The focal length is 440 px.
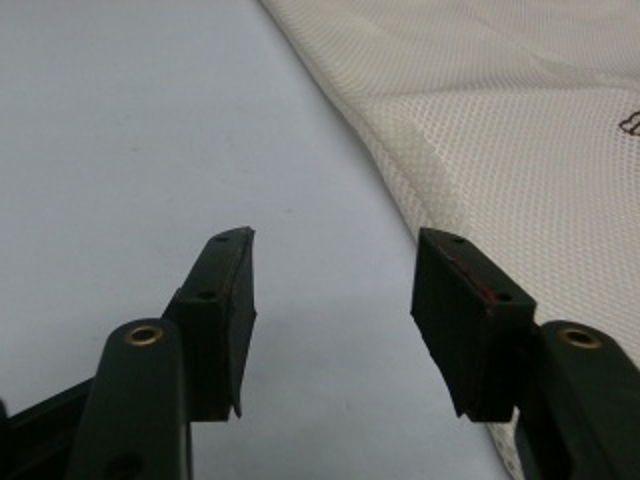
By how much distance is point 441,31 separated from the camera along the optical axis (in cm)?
33.9

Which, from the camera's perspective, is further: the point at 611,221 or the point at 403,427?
the point at 611,221

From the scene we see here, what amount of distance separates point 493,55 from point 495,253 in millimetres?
204

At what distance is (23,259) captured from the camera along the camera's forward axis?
0.517ft

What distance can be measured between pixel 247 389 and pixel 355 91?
16.8cm

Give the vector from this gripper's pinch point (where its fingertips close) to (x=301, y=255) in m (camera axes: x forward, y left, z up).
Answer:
(0.069, 0.011, 0.001)

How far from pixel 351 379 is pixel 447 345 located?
2.69 inches

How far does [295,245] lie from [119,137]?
0.106 m

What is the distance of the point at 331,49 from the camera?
11.23 inches

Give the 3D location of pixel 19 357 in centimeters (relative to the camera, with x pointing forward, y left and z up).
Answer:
(13.5, 9.8, -3.8)

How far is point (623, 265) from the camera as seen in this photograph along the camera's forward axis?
205mm

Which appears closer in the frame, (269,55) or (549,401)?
(549,401)

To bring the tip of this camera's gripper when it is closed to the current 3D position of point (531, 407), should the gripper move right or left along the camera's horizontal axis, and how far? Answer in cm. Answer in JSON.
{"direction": "right", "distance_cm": 3.2}

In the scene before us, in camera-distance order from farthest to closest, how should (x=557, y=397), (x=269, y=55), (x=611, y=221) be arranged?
1. (x=269, y=55)
2. (x=611, y=221)
3. (x=557, y=397)

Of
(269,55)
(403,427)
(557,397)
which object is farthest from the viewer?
(269,55)

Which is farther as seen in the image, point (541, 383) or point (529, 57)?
point (529, 57)

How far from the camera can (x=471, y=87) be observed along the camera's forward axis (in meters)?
0.286

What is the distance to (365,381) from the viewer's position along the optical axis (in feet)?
0.501

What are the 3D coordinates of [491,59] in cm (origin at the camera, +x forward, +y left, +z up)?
(32.5, -12.5, 13.3)

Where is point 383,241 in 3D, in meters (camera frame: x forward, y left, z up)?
(0.196, -0.028, 0.000)

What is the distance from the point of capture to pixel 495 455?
14.4 cm

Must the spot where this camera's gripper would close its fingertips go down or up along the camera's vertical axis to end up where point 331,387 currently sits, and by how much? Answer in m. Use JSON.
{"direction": "down", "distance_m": 0.043}

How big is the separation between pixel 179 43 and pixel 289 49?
7.2cm

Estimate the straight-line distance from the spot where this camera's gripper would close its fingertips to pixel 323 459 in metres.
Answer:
0.063

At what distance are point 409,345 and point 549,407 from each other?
9.7 cm

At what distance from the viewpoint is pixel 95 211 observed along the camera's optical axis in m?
0.178

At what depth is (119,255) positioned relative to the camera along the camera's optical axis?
16.7 cm
